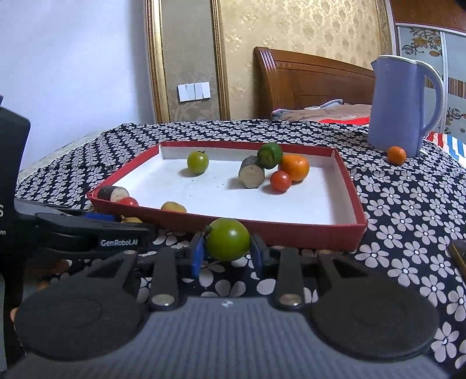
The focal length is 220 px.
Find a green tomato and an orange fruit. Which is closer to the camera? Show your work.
Green tomato: pixel (229, 240), depth ≈ 13.3 cm
Orange fruit: pixel (295, 165), depth ≈ 27.9 cm
Compare the depths: 13.3 < 27.9
Closer to the camera: green tomato
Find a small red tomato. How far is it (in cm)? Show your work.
Position in the image: (280, 180)
Opposite edges: (273, 173), (288, 188)
Apparent size = √((288 - 273)² + (188 - 173)²) = 21 px
True size ≈ 2.7 cm
Distance = focal length · true size / apparent size = 220 · 2.7 / 21 = 28.3 cm
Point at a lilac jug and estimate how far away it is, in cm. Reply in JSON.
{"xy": [397, 123], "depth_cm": 36.1}
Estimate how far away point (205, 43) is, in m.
0.98
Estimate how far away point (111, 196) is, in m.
0.24
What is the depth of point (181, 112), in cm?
107.7
